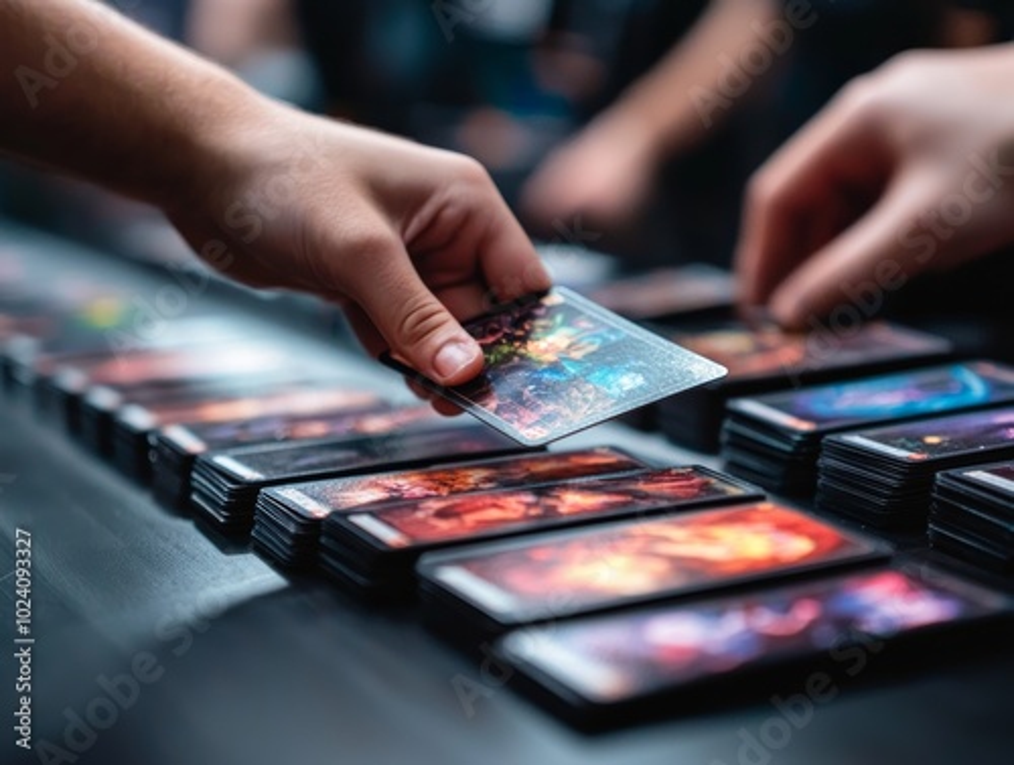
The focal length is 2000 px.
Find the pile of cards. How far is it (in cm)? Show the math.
Position in the image: (625, 565)
Edge pixels: (422, 597), (881, 544)
Apparent span = sqrt((881 - 422)^2 + (597 - 544)^2) = 462 px
True span ≈ 9.6 cm
Depth = focal length * true span / apparent span = 2000 * 9.6 / 462 = 41.6 cm
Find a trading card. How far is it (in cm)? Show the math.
Position in the image: (739, 634)
Edge pixels: (512, 662), (1002, 597)
Apparent span = sqrt((1002 - 512)^2 + (662 - 597)^2) = 494 px
True span ≈ 9.7 cm
Depth = focal length * true span / apparent span = 2000 * 9.7 / 494 = 39.3 cm
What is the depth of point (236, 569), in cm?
45.3
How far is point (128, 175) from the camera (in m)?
0.534
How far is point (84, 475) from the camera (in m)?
0.525
